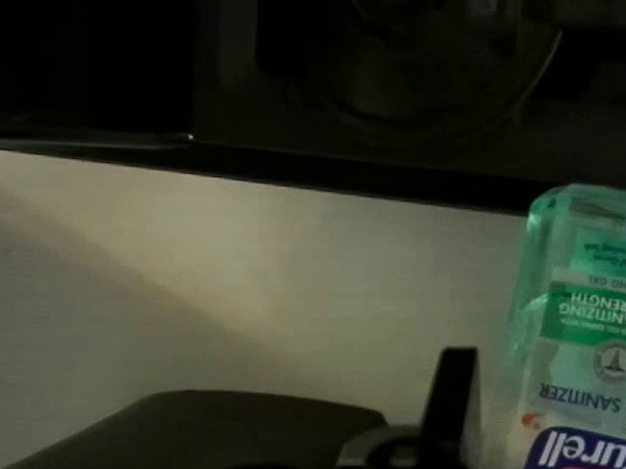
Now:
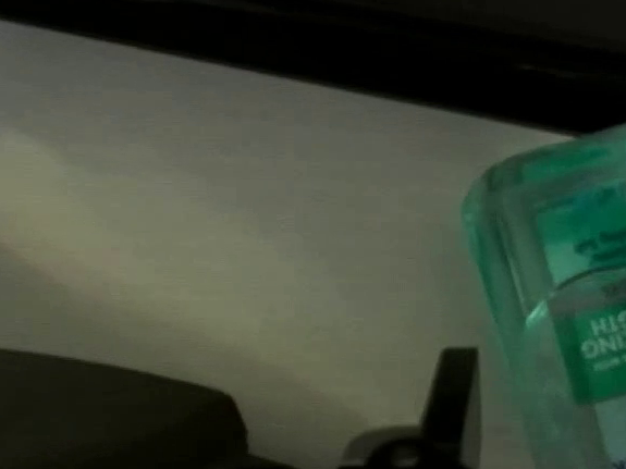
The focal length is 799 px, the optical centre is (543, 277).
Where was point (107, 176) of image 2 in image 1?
[289, 274]
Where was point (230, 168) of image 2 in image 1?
[367, 262]
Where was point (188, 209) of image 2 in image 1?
[343, 292]
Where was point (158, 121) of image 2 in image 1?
[318, 235]
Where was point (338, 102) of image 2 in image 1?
[434, 214]
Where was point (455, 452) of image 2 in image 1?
on the gripper
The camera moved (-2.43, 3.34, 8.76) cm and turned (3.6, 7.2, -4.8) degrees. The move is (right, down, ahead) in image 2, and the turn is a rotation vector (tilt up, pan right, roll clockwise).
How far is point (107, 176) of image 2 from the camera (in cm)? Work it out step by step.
Match in image 1: (289, 274)
Lens distortion: small
Without the rotation = (289, 274) rotated by (-3.6, -7.2, 4.8) degrees = (172, 299)
Shift in y = 299 − 176 = 123 px
Pixels from centre = 299 − 277 = 22 px
Depth = (focal length × move down − pixels from centre × move ahead) / shift = (799 × 3.34 − 22 × 8.76) / 123 = (2668.66 − 192.72) / 123 = 2475.94 / 123 = 20.1 cm
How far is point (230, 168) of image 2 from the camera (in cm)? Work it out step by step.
Match in image 1: (367, 262)
Lens distortion: small
Without the rotation = (367, 262) rotated by (-3.6, -7.2, 4.8) degrees = (258, 293)
Shift in y = 293 − 168 = 125 px
Pixels from centre = 293 − 277 = 16 px
Depth = (focal length × move down − pixels from centre × move ahead) / shift = (799 × 3.34 − 16 × 8.76) / 125 = (2668.66 − 140.16) / 125 = 2528.5 / 125 = 20.2 cm
